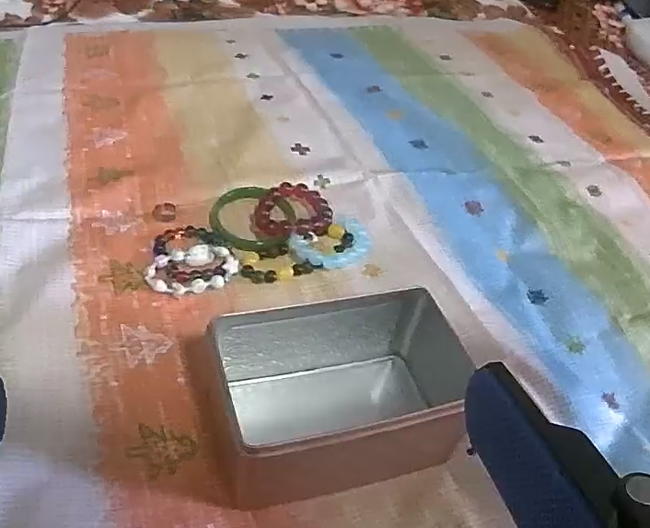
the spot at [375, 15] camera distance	92.2 centimetres.
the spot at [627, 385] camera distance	40.8 centimetres.
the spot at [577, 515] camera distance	7.3 centimetres.
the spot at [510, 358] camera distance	39.3 centimetres.
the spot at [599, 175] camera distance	64.7 centimetres.
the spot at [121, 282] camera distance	40.4 centimetres.
